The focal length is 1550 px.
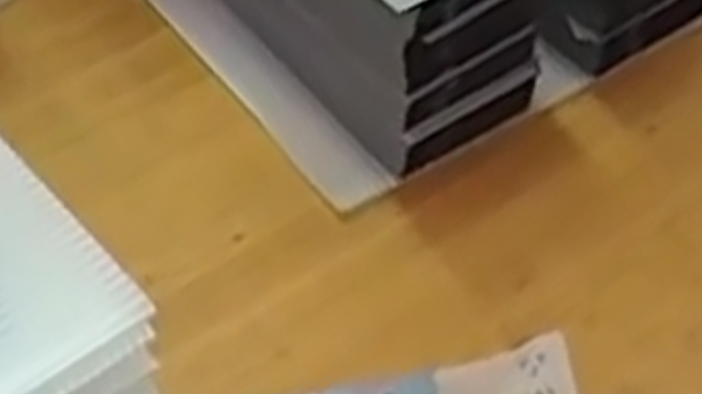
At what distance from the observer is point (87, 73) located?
51.1cm

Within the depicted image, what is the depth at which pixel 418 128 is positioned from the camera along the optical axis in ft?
1.508

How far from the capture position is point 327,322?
1.454 feet

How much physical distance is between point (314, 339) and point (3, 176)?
0.105 meters

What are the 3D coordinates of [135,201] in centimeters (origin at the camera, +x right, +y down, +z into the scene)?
(-6.6, 0.1, 47.5)

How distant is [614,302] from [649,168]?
5.7 centimetres

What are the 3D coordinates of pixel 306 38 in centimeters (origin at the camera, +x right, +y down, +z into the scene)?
(-1.4, -5.0, 48.5)

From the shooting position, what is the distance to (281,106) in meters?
0.494

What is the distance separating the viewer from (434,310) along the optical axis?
1.458 feet

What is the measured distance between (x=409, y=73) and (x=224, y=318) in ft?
0.289

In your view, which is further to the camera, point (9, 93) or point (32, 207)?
point (9, 93)

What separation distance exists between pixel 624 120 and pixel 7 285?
223mm

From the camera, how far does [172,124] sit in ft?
1.631

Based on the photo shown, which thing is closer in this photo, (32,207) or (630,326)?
(32,207)

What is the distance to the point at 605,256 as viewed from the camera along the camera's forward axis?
45.9 cm

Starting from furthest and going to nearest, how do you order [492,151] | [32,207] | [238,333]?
1. [492,151]
2. [238,333]
3. [32,207]

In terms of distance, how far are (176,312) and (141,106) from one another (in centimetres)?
8.6

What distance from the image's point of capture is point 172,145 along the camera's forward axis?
492 mm

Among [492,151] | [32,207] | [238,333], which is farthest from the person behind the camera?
[492,151]

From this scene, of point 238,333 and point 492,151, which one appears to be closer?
point 238,333

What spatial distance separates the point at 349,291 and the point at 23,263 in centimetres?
11.6

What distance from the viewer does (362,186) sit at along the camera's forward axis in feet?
1.554

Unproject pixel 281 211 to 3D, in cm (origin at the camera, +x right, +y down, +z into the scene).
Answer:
(-2.1, 0.4, 47.2)
